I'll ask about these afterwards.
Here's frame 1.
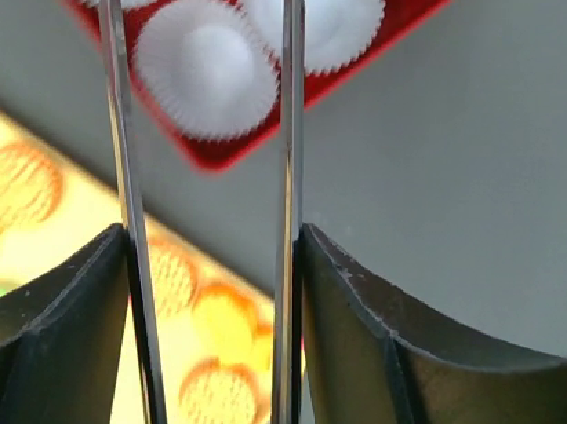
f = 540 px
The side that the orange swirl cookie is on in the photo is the left.
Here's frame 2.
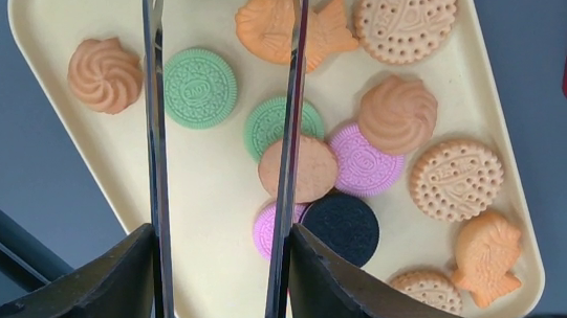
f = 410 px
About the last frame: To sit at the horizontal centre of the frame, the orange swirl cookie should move left.
